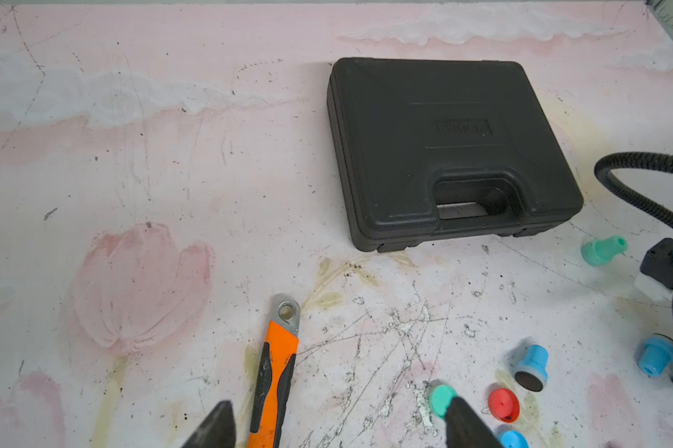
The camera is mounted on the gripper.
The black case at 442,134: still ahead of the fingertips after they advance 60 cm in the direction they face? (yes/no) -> No.
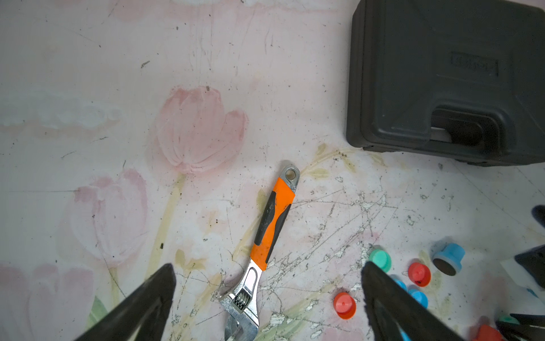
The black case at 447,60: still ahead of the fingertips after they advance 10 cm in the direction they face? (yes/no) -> Yes.
